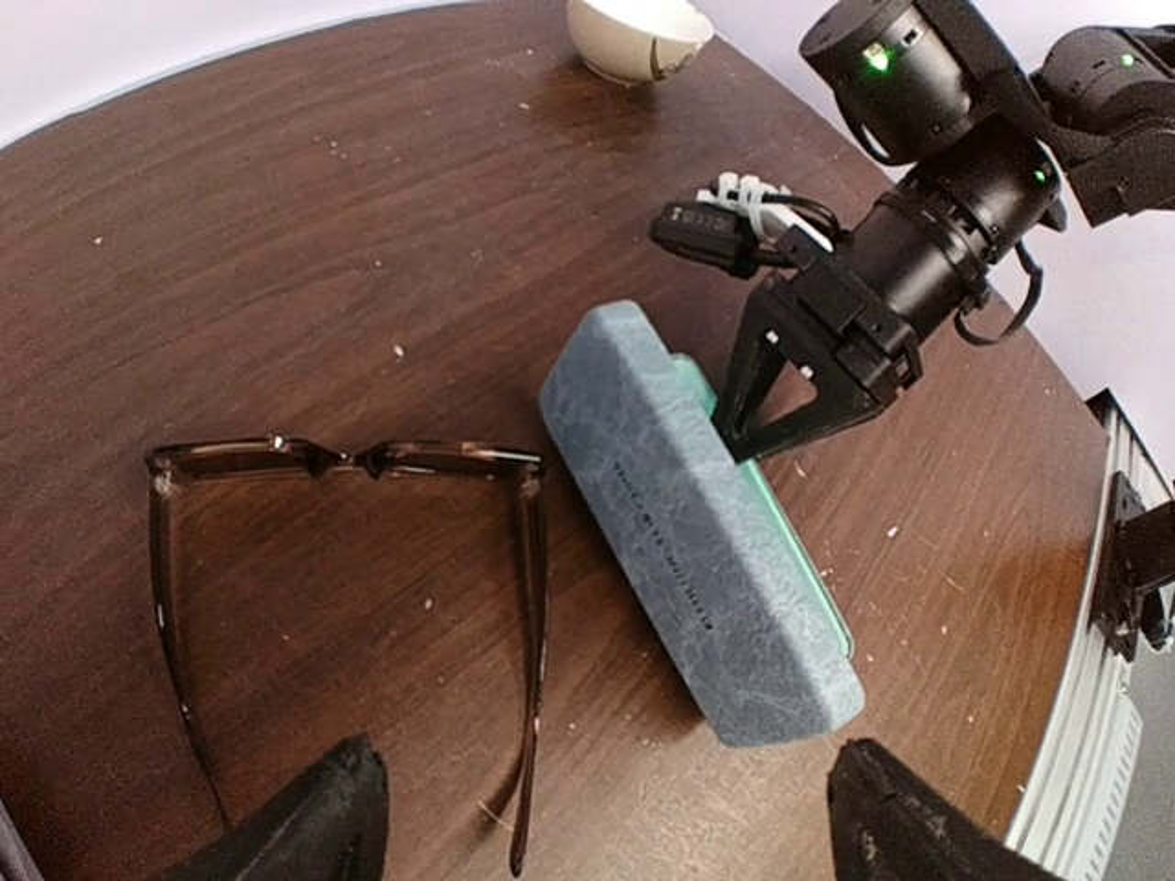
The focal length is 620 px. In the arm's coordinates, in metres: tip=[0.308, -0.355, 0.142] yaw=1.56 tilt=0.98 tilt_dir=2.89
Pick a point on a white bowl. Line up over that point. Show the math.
White bowl: at (634, 41)
Going straight down, the gripper lands at: (489, 773)
Offset right in the image ~ 0.041 m
Offset up in the image ~ 0.441 m
Image right, in the arm's axes = (cos(yaw), sin(yaw)) = (cos(1.56), sin(1.56)) = (0.011, 1.000)
Image up, in the arm's axes = (-sin(yaw), cos(yaw)) = (-1.000, 0.011)
Move = offset right * image right + offset up * image up = 0.041 * (0.011, 1.000) + 0.441 * (-1.000, 0.011) = (-0.441, 0.046) m
New position = tip + move = (0.308, -0.355) + (-0.441, 0.046) = (-0.133, -0.309) m
Distance to move = sqrt((-0.441)**2 + 0.046**2) = 0.443 m
Lined up to begin with (within 0.02 m)? 0.443 >= 0.02, so no
